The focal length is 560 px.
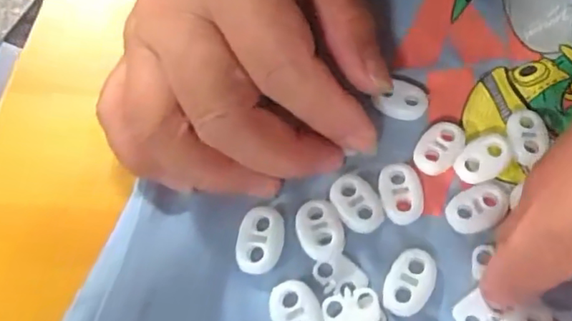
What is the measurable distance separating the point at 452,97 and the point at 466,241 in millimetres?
58

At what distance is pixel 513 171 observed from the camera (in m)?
0.195

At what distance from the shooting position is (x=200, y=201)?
20.2 centimetres

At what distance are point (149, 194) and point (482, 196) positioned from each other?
0.115 meters

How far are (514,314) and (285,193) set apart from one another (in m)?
0.087

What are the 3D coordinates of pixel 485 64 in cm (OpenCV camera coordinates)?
(8.0, -3.8, 21.2)

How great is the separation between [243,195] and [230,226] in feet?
0.038

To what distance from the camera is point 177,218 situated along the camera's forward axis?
0.199 m

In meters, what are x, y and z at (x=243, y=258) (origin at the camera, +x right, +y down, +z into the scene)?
(-0.013, 0.032, 0.192)

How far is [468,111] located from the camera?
0.206m

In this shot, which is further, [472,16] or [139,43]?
[472,16]

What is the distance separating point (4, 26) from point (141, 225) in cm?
92.4

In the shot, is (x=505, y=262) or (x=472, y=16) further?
(x=472, y=16)

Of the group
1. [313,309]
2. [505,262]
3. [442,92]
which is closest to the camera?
[505,262]

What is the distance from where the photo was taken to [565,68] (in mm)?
210

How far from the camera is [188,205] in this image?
0.202m

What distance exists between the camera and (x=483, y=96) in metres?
0.206

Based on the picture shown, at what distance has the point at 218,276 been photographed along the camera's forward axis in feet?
0.632

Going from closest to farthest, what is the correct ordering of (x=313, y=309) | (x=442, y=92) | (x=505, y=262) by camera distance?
1. (x=505, y=262)
2. (x=313, y=309)
3. (x=442, y=92)

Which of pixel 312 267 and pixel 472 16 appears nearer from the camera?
pixel 312 267

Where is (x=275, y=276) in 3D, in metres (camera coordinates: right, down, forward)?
(-0.002, 0.039, 0.193)

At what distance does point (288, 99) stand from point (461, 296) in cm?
8.5

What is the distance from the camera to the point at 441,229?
190 millimetres
